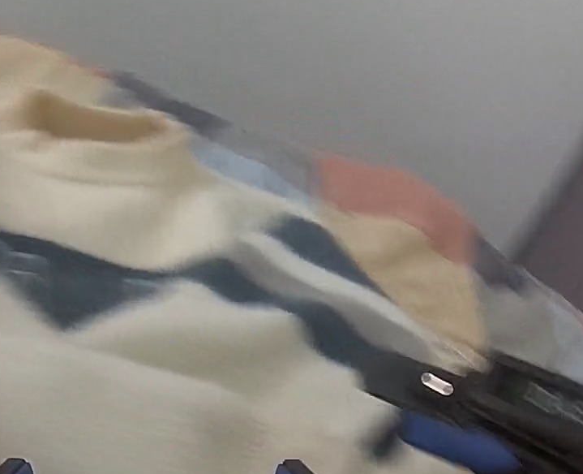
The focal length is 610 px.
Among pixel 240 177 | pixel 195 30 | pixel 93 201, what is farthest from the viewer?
pixel 195 30

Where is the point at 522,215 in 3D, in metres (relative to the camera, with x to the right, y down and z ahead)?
(0.774, -0.091, 1.931)

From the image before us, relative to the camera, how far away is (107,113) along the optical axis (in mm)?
534

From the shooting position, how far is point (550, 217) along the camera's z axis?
1923 mm

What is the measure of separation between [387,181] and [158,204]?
446mm

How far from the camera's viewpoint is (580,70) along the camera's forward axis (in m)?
1.745

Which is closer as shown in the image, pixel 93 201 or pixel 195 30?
pixel 93 201

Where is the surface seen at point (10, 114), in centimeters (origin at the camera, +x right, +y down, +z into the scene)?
(-24.3, -11.6, 49.4)

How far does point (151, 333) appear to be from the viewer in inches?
12.73

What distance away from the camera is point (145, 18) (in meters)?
1.595

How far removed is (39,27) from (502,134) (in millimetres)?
1406

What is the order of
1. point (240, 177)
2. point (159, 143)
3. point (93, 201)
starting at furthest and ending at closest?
point (240, 177) → point (159, 143) → point (93, 201)

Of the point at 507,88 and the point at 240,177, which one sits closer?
the point at 240,177

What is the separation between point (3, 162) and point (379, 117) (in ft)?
4.751

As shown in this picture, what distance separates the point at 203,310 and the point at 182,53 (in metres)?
1.434

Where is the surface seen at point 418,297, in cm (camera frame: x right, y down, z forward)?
(13.3, 5.9, 61.9)

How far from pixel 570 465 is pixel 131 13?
165.4 centimetres

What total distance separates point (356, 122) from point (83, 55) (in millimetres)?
804

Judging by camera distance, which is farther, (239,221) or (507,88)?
(507,88)

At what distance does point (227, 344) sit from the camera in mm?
339

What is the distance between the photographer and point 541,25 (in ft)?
5.538

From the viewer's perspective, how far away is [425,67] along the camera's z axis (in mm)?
1724

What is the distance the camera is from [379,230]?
0.716 metres
